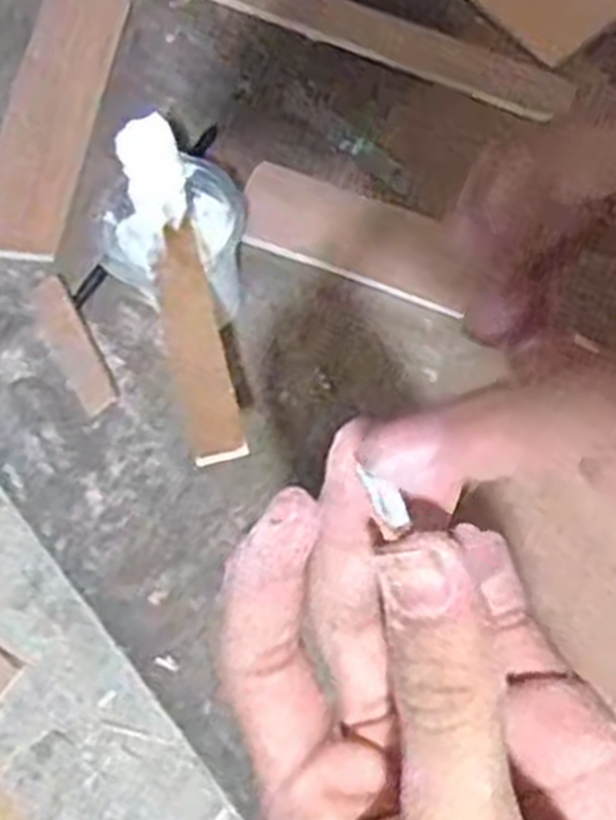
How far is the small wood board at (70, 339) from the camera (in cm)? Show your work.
Opposite edges: (37, 286), (107, 410)
True size ~ 7.7 cm
Apparent size = sqrt((107 - 37)**2 + (410 - 286)**2) = 142 px
Focal length ~ 1050 px
Depth = focal length * true size / apparent size = 1050 * 7.7 / 142 = 56.9 cm
